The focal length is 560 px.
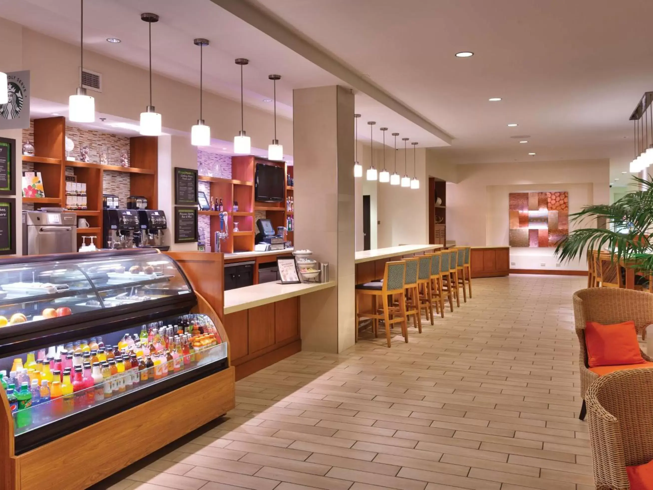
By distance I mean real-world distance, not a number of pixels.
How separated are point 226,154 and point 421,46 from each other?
4.28 metres

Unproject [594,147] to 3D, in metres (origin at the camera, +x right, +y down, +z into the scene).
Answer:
(5.94, -2.17, 12.44)

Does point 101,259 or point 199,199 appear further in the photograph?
point 199,199

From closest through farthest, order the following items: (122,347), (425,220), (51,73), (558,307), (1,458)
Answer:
(1,458)
(122,347)
(51,73)
(558,307)
(425,220)

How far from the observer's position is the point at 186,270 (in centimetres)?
402

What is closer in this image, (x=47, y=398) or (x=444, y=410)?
(x=47, y=398)

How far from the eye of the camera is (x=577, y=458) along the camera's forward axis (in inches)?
131

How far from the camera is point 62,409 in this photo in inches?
106

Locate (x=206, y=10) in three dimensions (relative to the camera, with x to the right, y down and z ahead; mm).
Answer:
(-836, -1629, 3871)

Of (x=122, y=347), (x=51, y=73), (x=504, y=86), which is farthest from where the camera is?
(x=504, y=86)

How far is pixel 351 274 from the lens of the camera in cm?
644

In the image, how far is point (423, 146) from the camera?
11639 mm

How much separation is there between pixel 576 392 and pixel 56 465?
12.9 ft

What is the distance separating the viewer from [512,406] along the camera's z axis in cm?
432

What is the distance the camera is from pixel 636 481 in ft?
6.38

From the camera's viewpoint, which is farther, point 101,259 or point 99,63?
point 99,63

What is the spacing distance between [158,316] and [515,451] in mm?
2406

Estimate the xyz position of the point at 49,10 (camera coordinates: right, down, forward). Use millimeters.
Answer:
(-2147, -1815, 4317)

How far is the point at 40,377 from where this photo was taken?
9.24ft

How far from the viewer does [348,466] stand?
3.23 metres

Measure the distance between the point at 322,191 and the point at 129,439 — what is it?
3.59 meters

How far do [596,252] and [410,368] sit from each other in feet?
19.3

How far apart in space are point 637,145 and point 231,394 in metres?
10.8
